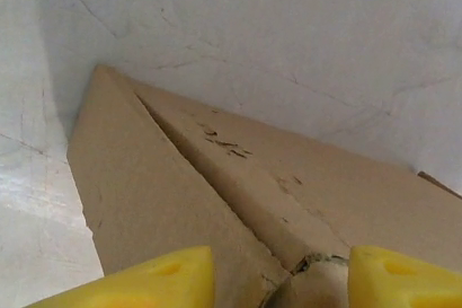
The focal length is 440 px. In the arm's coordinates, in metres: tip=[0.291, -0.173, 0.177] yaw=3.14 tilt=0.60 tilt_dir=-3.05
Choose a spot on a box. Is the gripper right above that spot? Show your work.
Box: pixel (175, 173)
Spot straight below the gripper: (281, 269)
Error right in the picture ≈ -0.002 m
Error up in the picture ≈ -0.002 m
Picture right, in the arm's axes = (cos(yaw), sin(yaw)) = (cos(3.14), sin(3.14)) = (-1.000, 0.002)
Picture up, in the arm's axes = (-sin(yaw), cos(yaw)) = (-0.002, -1.000)
Move = error right × picture right + error up × picture up = -0.002 × (-1.000, 0.002) + (-0.002) × (-0.002, -1.000) = (0.002, 0.002) m
Target = tip + move = (0.291, -0.173) + (0.002, 0.002) = (0.293, -0.171) m
Length of the move = √(0.002² + 0.002²) = 0.003 m
Lined up (within 0.02 m)? 0.003 < 0.02, so yes
